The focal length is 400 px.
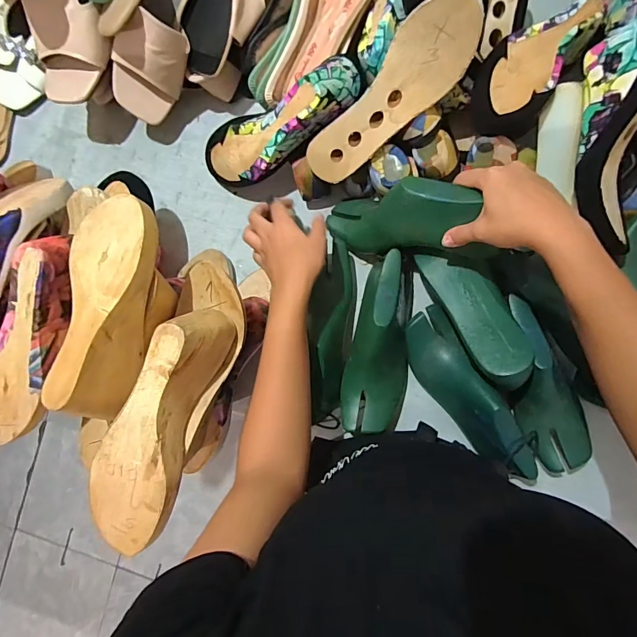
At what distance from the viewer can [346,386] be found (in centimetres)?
52.5

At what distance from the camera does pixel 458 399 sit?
1.595ft

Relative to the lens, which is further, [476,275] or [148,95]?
[148,95]

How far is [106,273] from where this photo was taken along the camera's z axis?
1.249 feet

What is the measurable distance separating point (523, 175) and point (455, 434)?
0.33 meters

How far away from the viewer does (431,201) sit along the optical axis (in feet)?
1.41

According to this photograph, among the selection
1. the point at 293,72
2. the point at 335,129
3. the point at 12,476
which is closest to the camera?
the point at 335,129

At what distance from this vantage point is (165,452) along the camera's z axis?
0.37m

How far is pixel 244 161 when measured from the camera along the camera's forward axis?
535 millimetres

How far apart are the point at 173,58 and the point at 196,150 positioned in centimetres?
12.4

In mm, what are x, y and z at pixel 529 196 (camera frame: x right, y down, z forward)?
(183, -106, 349)

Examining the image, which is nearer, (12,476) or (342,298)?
(342,298)

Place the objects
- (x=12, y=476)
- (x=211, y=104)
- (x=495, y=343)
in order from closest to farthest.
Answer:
(x=495, y=343) < (x=211, y=104) < (x=12, y=476)

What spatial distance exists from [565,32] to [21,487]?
1.97 metres

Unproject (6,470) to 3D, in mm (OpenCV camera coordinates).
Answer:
(-1146, 558, 1474)

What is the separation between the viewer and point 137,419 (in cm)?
37.5

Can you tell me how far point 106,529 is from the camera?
0.37 metres

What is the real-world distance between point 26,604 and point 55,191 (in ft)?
5.97

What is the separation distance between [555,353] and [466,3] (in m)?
0.39

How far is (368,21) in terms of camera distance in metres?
0.48

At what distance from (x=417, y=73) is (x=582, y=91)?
0.17m

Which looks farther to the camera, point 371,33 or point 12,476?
point 12,476

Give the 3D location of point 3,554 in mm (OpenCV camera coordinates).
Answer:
(-1165, 874, 1480)
